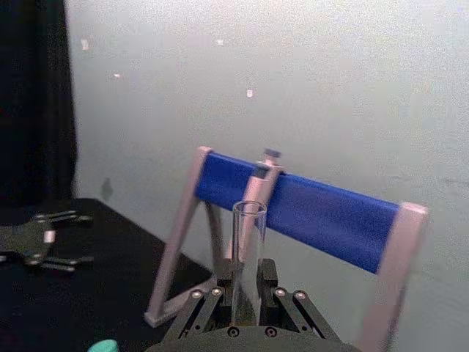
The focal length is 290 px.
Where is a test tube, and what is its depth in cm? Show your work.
Pixel: (248, 252)
Edge pixels: (232, 262), (260, 263)
Size in the image = √((260 − 232)² + (263 − 262)²) = 28 px
True size ≈ 1.4 cm
Depth = focal length × true size ÷ size in the image = 290 × 1.4 ÷ 28 = 14.5 cm
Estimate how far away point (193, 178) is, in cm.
42.0
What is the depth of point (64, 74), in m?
0.886
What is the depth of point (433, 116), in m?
0.328
